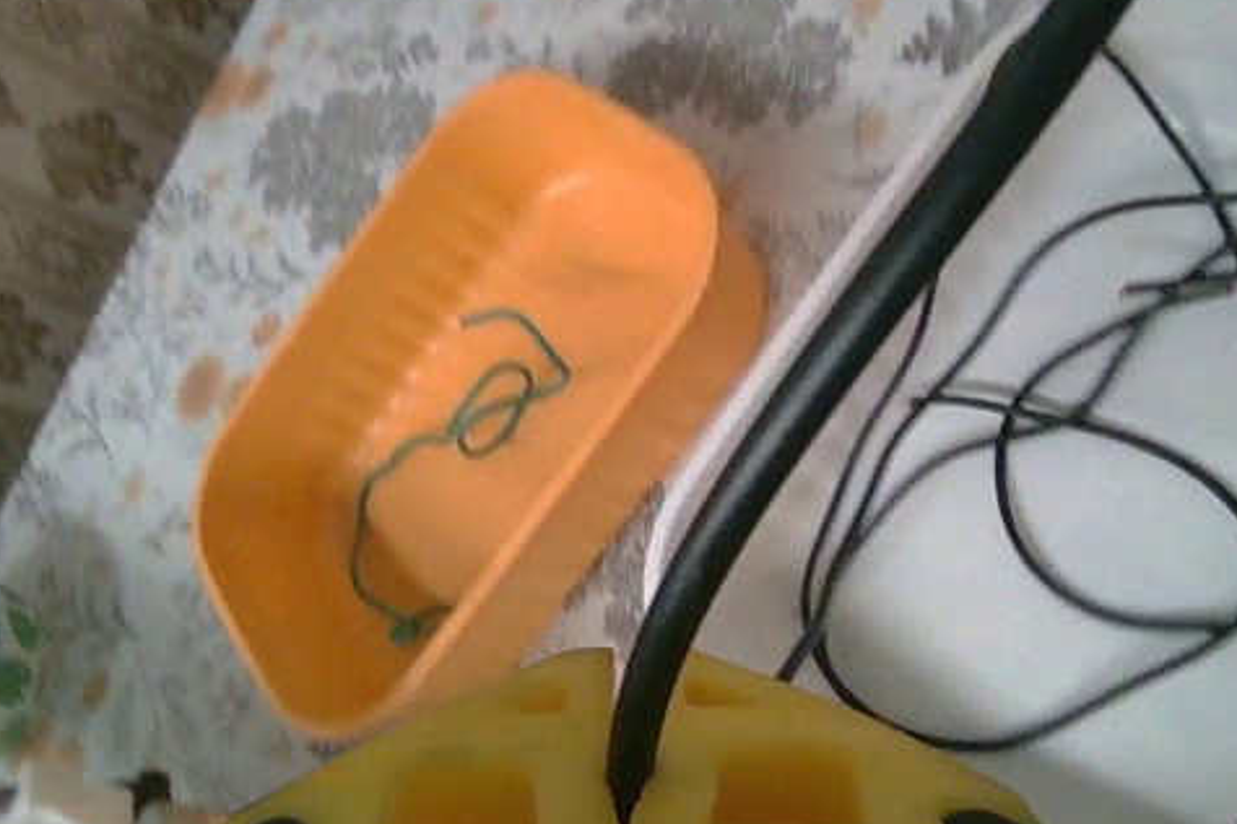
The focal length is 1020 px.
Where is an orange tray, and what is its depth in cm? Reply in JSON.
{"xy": [541, 204], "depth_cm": 45.2}
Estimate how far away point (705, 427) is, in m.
0.373
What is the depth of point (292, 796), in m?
0.068
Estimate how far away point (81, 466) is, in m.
0.597
